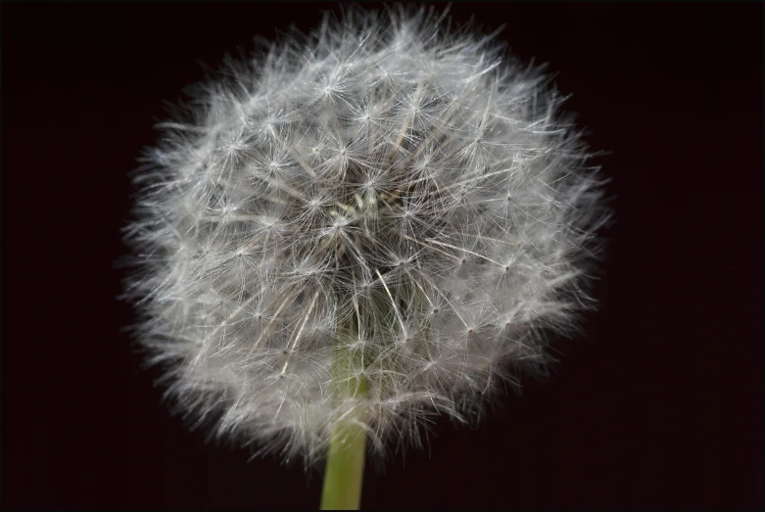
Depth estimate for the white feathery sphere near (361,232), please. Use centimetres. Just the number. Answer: 9.4
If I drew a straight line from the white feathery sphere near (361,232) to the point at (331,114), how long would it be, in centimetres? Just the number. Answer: 1.2
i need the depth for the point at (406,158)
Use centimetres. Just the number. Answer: 9.6
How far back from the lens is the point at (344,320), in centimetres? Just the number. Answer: 9.5
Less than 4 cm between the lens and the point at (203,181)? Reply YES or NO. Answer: NO.
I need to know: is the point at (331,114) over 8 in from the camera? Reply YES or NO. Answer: NO.
